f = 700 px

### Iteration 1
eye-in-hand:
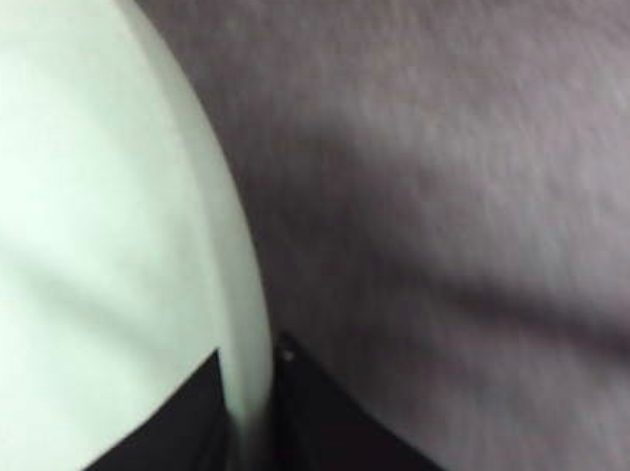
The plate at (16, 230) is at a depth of 188 mm.
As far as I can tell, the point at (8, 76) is 174 mm from the camera.
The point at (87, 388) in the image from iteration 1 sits 180 mm from the camera.

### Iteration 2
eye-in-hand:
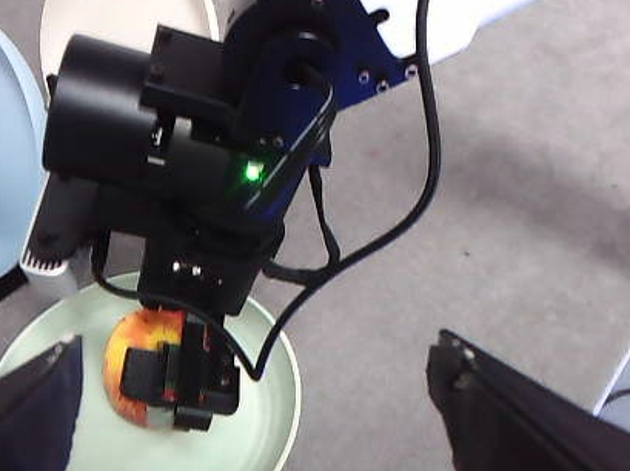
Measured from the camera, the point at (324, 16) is 265 mm away.
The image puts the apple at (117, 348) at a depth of 427 mm.

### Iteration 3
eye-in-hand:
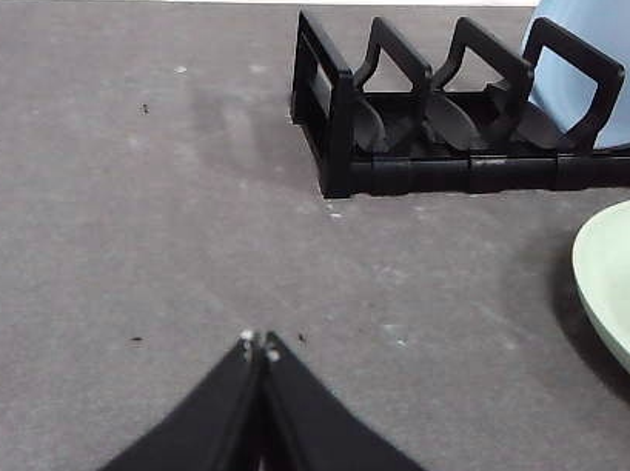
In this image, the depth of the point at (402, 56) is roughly 433 mm.
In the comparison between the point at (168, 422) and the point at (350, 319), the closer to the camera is the point at (168, 422).
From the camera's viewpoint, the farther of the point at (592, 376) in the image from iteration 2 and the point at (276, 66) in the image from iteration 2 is the point at (592, 376) in the image from iteration 2.
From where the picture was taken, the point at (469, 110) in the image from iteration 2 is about 673 mm away.
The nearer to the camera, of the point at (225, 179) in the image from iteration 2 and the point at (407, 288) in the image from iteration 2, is the point at (225, 179) in the image from iteration 2.
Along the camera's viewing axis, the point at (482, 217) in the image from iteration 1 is 159 mm out.
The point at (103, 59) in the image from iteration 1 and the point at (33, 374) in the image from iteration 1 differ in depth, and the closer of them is the point at (103, 59) in the image from iteration 1.
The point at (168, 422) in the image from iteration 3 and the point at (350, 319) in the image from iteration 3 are 233 mm apart.
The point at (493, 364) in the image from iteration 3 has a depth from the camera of 310 mm.
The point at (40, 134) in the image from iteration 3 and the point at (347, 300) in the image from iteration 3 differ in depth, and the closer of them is the point at (347, 300) in the image from iteration 3.
